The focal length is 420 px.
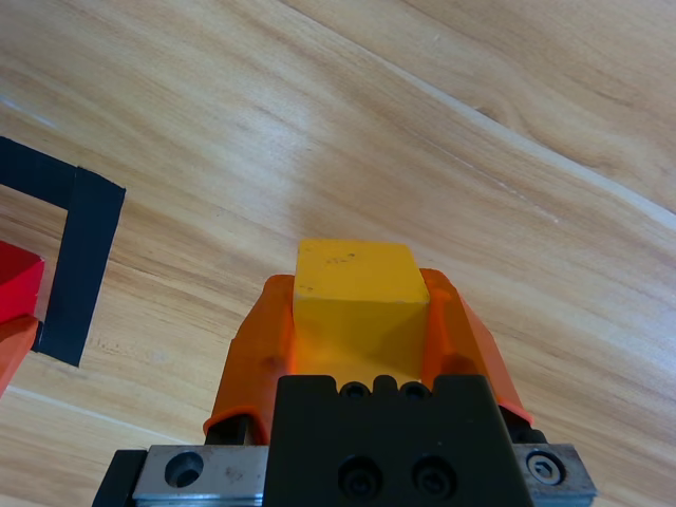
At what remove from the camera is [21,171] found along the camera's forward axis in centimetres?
16.4

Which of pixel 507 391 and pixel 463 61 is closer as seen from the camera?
pixel 507 391

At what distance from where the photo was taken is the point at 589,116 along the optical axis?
0.154 meters

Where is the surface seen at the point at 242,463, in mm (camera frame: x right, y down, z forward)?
(-18, 38, 77)

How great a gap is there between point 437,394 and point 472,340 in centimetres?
3.1

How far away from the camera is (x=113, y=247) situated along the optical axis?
178 mm

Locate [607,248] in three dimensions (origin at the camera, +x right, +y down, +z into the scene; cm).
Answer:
(11.7, -0.6, 17.8)

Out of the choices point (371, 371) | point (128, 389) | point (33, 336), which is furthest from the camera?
point (128, 389)

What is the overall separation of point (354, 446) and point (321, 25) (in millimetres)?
134

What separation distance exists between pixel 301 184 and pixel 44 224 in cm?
11.1

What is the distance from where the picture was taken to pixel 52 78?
0.149 metres

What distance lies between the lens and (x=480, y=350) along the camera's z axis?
102 millimetres

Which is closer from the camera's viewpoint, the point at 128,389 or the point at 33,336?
the point at 33,336

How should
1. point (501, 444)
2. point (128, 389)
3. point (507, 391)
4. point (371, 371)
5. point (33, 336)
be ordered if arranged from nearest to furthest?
1. point (501, 444)
2. point (507, 391)
3. point (371, 371)
4. point (33, 336)
5. point (128, 389)

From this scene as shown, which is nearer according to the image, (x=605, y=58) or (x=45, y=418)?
(x=605, y=58)

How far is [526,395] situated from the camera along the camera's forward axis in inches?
8.45

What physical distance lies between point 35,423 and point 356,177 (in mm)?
219

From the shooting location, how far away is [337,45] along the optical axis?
0.144m

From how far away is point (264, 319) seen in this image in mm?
117

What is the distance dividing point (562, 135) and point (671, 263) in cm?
8.2

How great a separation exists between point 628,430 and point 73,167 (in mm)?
303

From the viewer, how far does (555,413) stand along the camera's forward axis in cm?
22.1

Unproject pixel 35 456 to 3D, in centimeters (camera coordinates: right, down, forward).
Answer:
(-17.4, 11.2, 23.5)
